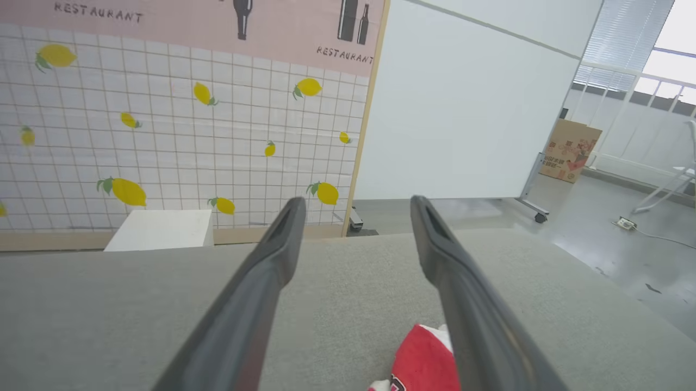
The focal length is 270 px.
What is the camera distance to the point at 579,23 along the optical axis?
115.5 cm

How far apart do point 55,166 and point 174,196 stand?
28.7 centimetres

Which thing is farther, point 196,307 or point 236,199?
point 236,199

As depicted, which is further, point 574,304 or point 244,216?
point 244,216

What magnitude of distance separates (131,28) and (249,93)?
288 mm

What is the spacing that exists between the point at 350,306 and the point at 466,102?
1.067 meters

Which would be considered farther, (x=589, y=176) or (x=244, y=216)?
(x=589, y=176)

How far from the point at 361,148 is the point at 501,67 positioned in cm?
73.2

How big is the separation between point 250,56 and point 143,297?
61.3 cm

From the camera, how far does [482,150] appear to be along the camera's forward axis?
1.266 meters

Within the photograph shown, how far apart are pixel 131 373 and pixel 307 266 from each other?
0.208 metres

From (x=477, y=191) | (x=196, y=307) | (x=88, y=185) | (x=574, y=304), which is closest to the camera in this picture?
(x=196, y=307)

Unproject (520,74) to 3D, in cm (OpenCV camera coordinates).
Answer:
(76.1, -48.8, 114.4)

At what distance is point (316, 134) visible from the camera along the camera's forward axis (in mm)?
830

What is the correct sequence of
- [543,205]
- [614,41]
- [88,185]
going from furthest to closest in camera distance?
[614,41]
[543,205]
[88,185]

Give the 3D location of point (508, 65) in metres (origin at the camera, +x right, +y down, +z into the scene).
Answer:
(0.683, -0.509, 1.104)

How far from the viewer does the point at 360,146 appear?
2.923ft

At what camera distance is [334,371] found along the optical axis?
0.244 m

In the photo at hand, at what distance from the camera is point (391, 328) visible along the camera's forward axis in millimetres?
298

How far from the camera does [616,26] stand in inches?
92.90

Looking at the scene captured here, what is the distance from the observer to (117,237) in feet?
2.159

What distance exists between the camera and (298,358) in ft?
0.819

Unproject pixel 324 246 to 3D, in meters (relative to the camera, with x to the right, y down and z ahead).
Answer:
(-0.036, 0.097, 0.422)
